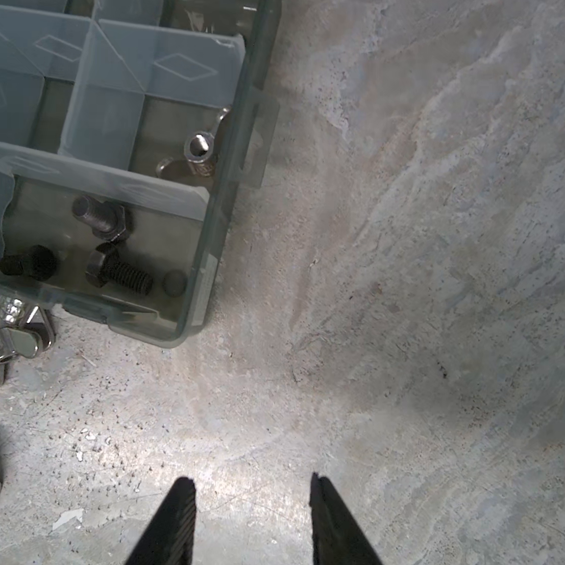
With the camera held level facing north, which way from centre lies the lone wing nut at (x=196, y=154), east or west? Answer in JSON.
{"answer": "west"}
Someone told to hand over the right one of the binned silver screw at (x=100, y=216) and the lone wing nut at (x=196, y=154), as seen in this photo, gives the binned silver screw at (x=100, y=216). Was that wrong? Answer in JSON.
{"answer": "yes"}
